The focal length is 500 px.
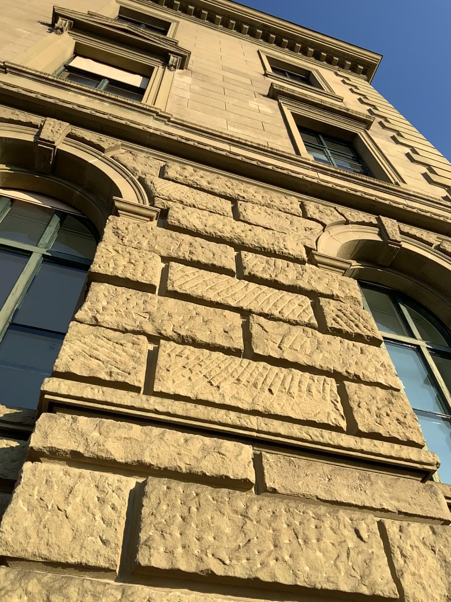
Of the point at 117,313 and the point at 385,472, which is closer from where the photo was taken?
the point at 385,472

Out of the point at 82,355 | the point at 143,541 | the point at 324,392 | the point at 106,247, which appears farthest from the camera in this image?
the point at 106,247

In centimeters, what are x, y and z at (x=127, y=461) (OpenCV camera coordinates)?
(-49, 83, 250)

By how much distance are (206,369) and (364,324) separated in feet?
5.22

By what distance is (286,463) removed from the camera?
2844mm

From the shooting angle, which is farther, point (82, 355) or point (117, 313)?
point (117, 313)

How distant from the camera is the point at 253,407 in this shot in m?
3.08

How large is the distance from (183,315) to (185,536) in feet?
5.36

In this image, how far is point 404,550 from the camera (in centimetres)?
258

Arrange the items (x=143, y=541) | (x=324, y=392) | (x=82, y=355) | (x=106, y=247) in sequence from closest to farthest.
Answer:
(x=143, y=541) → (x=82, y=355) → (x=324, y=392) → (x=106, y=247)

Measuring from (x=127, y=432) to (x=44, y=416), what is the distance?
43 centimetres

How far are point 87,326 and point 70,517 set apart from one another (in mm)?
1264

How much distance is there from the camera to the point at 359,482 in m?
2.90

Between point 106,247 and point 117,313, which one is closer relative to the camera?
point 117,313

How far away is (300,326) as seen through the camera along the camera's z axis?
12.8 feet

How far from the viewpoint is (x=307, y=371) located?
3.49 m

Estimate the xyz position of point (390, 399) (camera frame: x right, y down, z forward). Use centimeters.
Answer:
(114, 72, 346)

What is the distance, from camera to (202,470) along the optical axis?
8.47 feet

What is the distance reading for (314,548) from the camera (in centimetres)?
240

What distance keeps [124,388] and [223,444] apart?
2.11 ft

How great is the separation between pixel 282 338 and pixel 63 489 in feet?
6.29

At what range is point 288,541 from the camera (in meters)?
2.39

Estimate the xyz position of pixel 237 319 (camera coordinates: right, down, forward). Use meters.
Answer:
(0.10, 0.18, 3.73)
